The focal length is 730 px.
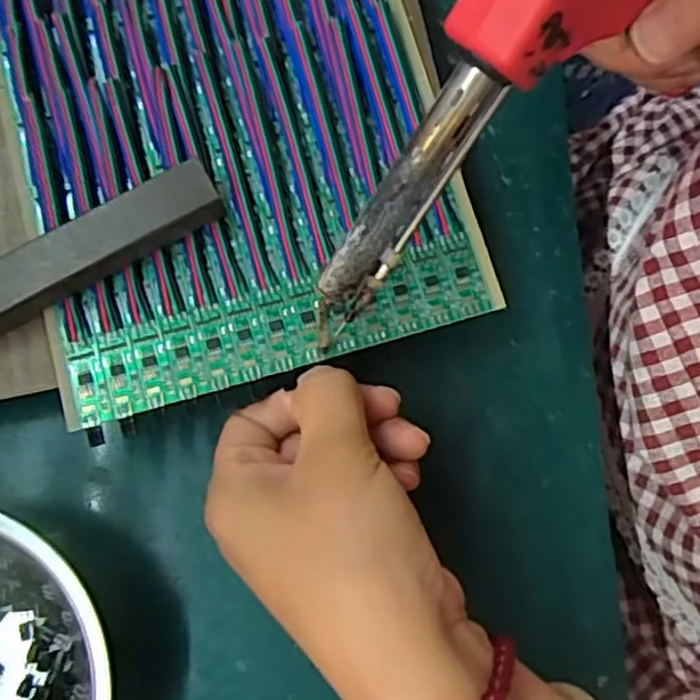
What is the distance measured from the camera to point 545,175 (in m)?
0.315

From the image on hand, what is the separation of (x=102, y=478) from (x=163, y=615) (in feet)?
0.192

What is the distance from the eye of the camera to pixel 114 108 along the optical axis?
28.1cm

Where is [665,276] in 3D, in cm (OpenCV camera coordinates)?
(11.0, -2.6, 25.4)

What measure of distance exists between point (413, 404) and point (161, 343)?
102mm

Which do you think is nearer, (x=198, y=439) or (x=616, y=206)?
(x=198, y=439)

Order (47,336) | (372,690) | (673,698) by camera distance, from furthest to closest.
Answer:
(673,698), (47,336), (372,690)

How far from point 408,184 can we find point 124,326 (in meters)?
0.119

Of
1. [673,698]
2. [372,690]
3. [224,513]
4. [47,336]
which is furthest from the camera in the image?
[673,698]

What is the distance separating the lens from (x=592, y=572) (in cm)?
27.9

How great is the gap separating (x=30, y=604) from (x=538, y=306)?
0.760 feet

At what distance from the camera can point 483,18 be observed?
0.202m

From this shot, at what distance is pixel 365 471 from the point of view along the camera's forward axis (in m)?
0.222

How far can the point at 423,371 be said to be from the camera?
29.8 cm

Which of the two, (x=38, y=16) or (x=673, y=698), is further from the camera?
(x=673, y=698)

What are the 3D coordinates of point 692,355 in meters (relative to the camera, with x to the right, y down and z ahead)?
(0.122, 0.002, 0.258)

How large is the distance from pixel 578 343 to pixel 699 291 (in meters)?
0.059

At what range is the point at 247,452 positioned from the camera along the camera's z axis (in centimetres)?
25.0

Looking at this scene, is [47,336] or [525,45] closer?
[525,45]

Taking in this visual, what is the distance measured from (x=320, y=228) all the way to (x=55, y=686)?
19.7 centimetres

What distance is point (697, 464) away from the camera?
268 mm

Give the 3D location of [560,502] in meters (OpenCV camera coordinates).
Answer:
(0.082, 0.060, 0.284)

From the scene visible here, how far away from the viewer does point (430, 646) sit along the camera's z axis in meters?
0.197
